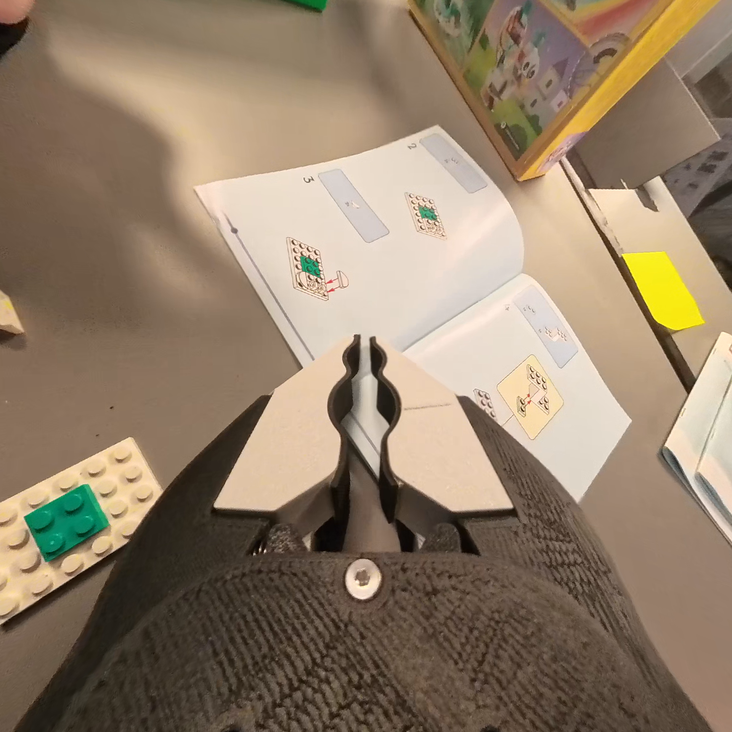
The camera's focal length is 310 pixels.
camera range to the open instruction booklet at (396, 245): 18.9 cm
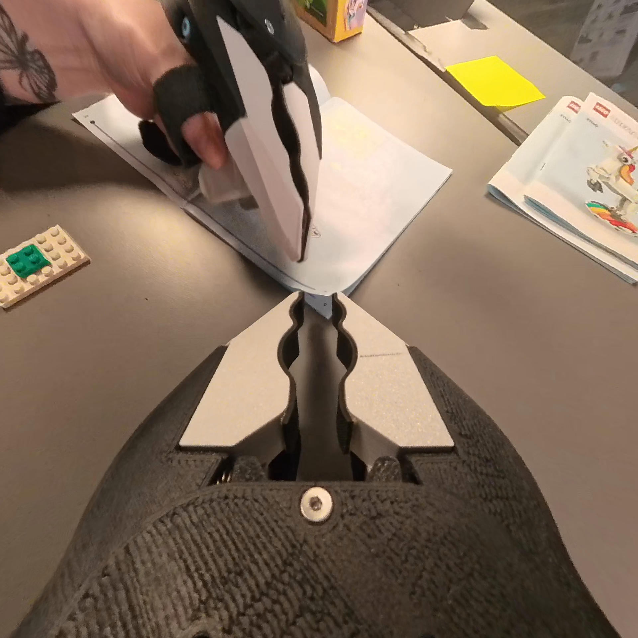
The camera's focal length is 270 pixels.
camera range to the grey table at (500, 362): 16.5 cm
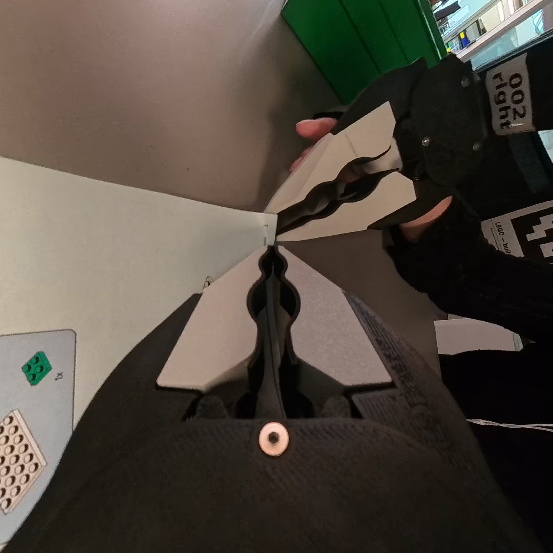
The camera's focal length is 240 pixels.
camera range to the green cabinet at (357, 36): 25.1 cm
